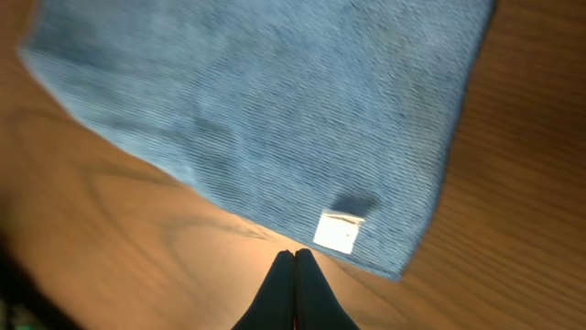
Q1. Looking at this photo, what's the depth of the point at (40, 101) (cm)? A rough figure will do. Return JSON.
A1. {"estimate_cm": 26}

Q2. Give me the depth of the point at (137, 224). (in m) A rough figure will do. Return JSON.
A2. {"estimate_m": 0.24}

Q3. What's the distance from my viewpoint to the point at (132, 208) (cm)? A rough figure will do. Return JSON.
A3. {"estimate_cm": 24}

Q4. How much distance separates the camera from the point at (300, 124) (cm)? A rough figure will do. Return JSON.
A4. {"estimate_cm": 17}

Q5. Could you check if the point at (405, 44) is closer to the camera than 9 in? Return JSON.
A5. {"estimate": true}

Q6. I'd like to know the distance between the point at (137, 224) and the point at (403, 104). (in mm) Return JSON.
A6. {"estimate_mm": 219}

